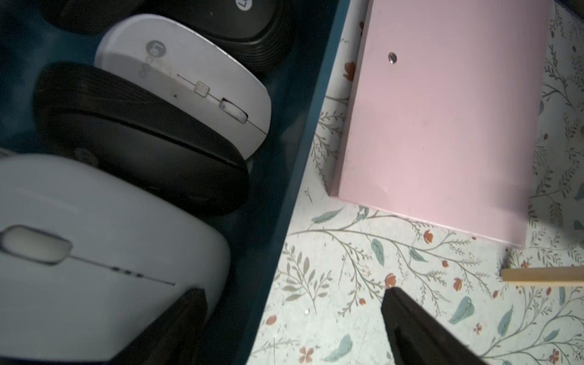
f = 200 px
> you're the gripper. is the white mouse at column 95, row 253 less than 10 centimeters from your fingertips?
Yep.
